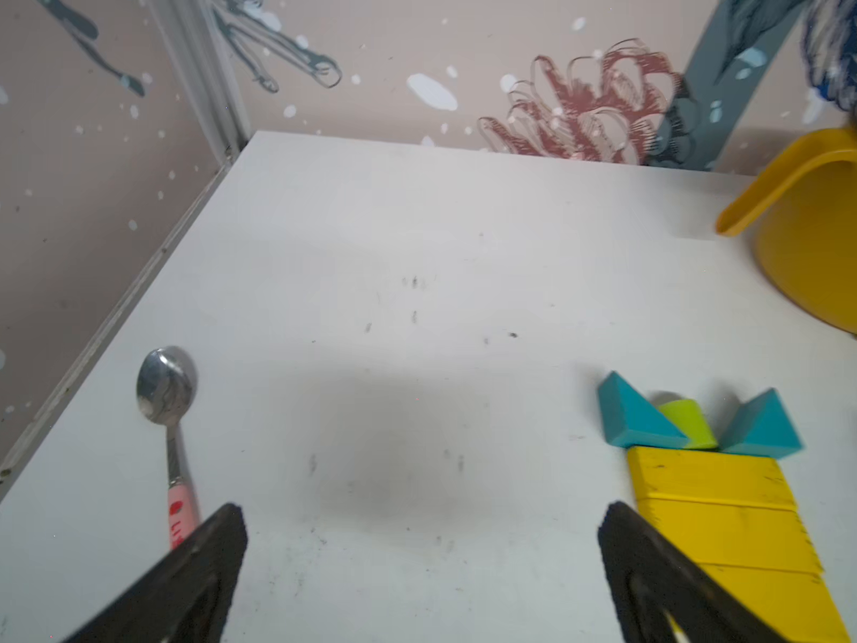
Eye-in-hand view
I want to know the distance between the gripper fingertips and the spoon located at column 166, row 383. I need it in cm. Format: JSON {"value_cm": 23.4}
